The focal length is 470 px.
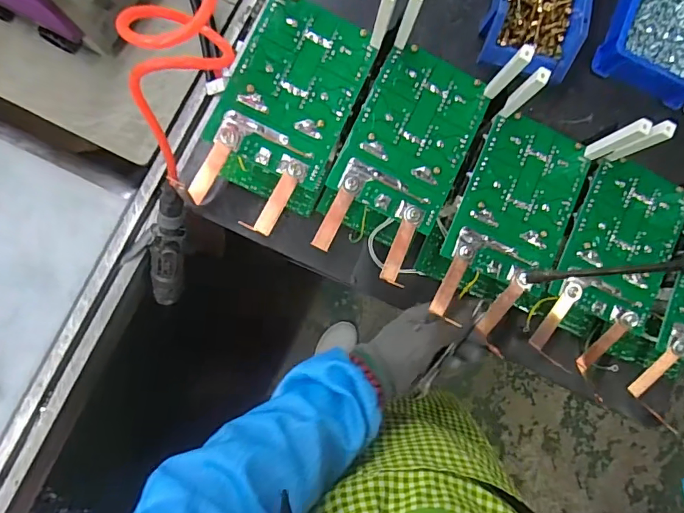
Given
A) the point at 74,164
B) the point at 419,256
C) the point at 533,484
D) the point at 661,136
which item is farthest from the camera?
the point at 533,484

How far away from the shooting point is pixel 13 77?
1.915 feet

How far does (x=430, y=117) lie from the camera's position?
0.456m

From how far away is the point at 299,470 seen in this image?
0.349 m

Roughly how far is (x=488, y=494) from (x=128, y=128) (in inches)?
21.80

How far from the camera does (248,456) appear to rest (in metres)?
0.330

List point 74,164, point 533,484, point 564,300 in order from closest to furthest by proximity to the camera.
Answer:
point 564,300
point 74,164
point 533,484

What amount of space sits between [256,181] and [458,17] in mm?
339

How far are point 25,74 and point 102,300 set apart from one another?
0.276 m

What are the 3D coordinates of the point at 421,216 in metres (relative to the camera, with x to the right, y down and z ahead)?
(0.079, -0.039, 0.453)

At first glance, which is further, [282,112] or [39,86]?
[39,86]

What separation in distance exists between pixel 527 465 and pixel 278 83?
127.1 centimetres

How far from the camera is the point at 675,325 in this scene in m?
0.462

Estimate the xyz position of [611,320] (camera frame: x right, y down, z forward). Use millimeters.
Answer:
(278, 66, 457)

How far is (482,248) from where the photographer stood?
450 millimetres

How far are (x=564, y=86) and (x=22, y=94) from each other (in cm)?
66.3

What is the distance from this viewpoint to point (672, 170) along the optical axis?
2.096 ft

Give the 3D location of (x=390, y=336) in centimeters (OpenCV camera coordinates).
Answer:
(4.8, 7.7, 45.2)

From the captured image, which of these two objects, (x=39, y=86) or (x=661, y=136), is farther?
(x=39, y=86)

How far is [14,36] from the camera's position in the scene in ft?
1.886

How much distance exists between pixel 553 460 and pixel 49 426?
1242 millimetres

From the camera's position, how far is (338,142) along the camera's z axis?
0.451m

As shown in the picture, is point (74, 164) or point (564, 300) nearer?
point (564, 300)
